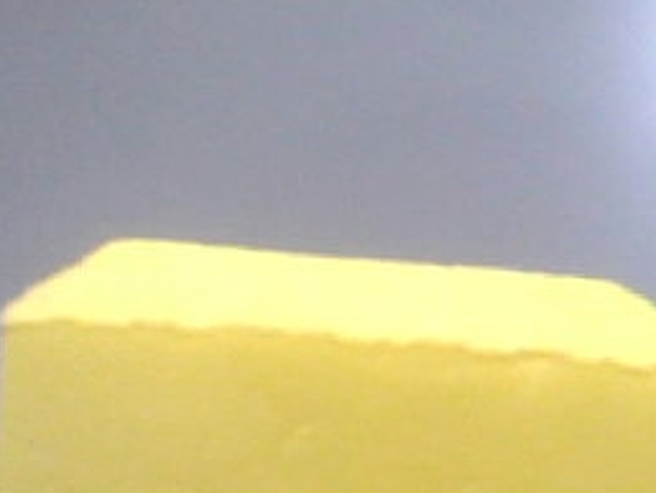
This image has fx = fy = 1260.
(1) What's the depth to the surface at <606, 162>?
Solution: 2.02 m
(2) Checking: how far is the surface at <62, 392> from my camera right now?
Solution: 0.08 m
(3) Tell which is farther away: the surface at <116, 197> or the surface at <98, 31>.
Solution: the surface at <98, 31>
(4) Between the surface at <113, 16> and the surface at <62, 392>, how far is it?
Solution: 2.36 m
